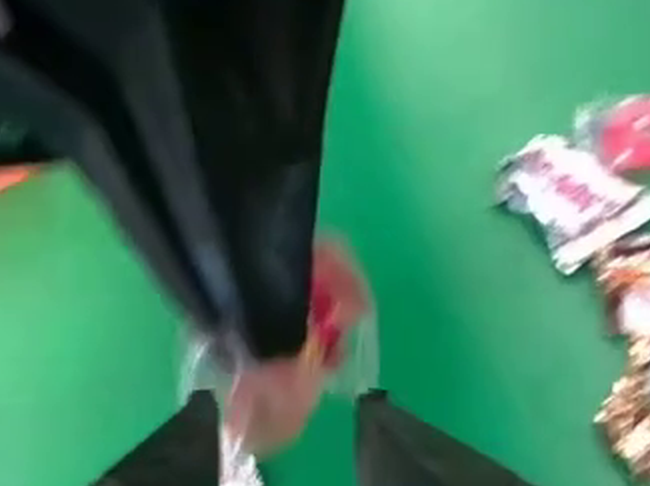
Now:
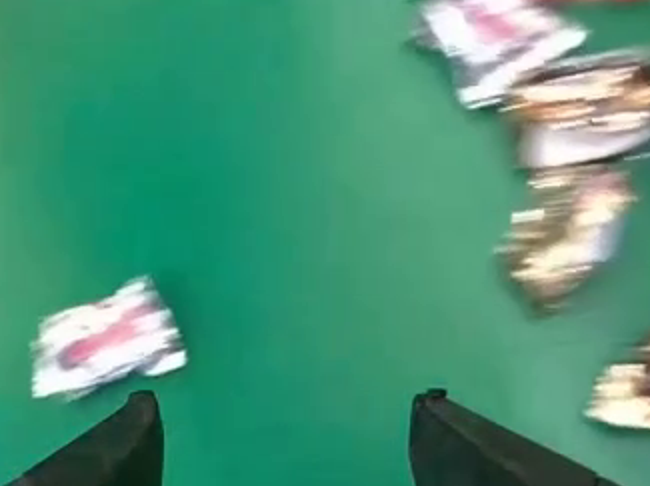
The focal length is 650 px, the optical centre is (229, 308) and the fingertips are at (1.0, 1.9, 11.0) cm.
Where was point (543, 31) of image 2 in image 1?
[626, 200]
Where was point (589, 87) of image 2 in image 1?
out of view
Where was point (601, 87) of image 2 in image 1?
out of view
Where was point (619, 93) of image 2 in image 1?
out of view
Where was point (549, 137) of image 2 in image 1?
[643, 306]
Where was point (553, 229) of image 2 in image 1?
out of view
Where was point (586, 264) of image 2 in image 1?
out of view
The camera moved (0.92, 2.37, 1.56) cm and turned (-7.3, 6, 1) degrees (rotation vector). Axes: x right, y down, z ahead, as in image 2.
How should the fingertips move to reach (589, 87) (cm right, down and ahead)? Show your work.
Match in image 1: out of view, so can't triangulate
Depth ≈ 18.8 cm
Right of the camera = (x - centre x) * depth / focal length = (589 - 229) * 18.8 / 650 = 10.4 cm
Down from the camera = (y - centre y) * depth / focal length = (87 - 308) * 18.8 / 650 = -6.4 cm
From the fingertips = (right, down, depth) - fingertips = (10.4, -6.4, 18.8) - (1.0, 1.9, 11.0) = (9.4, -8.3, 7.8) cm
Between the fingers? no
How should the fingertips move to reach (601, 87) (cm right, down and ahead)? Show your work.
Match in image 1: out of view, so can't triangulate
Depth ≈ 18.6 cm
Right of the camera = (x - centre x) * depth / focal length = (601 - 229) * 18.6 / 650 = 10.6 cm
Down from the camera = (y - centre y) * depth / focal length = (87 - 308) * 18.6 / 650 = -6.3 cm
From the fingertips = (right, down, depth) - fingertips = (10.6, -6.3, 18.6) - (1.0, 1.9, 11.0) = (9.6, -8.2, 7.6) cm
Between the fingers? no
